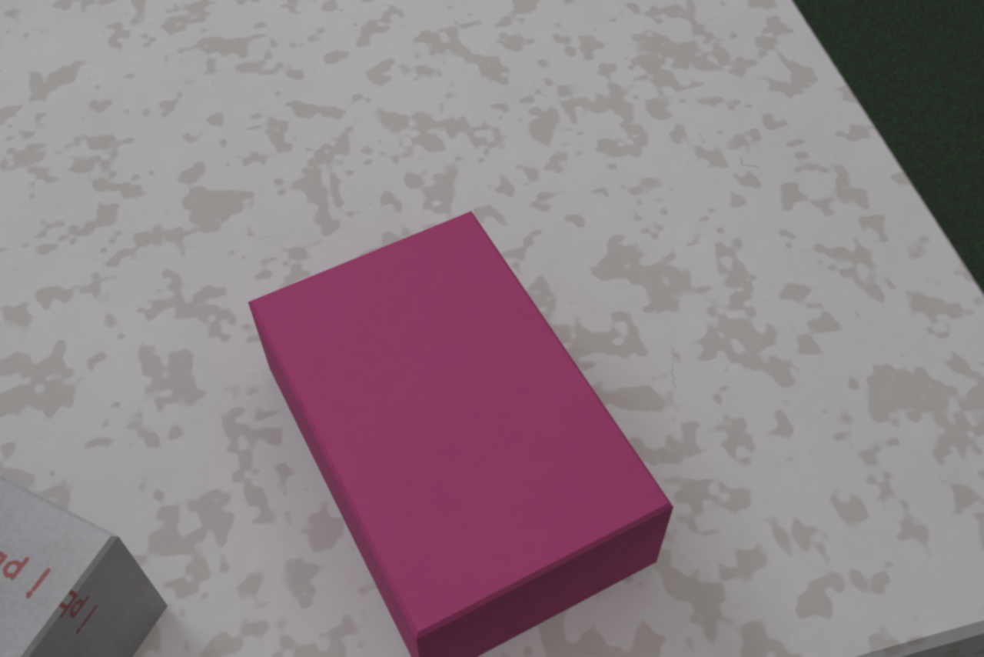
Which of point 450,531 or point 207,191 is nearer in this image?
point 450,531

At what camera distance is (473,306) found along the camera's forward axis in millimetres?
227

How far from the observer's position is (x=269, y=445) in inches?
9.46

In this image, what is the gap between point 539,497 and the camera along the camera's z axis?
0.202m

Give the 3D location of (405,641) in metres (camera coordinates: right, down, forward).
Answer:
(-0.017, 0.061, 0.211)

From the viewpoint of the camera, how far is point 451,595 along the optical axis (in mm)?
191

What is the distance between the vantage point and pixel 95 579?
0.620 feet

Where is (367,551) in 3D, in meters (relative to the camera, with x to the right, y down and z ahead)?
(-0.024, 0.042, 0.206)

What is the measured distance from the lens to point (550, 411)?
21.2 centimetres

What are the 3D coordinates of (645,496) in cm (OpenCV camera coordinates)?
(2.9, 3.1, 20.2)

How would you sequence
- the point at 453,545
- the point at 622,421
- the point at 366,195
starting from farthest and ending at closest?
the point at 366,195, the point at 622,421, the point at 453,545

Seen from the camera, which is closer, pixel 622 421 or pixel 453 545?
pixel 453 545

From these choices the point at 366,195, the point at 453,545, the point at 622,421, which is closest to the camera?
the point at 453,545

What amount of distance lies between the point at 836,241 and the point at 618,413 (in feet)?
0.250

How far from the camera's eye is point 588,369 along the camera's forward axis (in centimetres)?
25.1

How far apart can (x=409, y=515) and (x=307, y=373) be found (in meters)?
0.038

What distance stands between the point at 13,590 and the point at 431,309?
0.094 m

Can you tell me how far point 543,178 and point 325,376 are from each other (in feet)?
0.314

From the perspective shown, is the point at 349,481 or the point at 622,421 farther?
the point at 622,421

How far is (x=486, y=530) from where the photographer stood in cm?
19.8

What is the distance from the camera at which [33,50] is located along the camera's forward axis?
314 mm

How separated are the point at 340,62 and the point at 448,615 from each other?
17.8 centimetres

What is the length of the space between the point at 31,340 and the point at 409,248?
0.095 metres
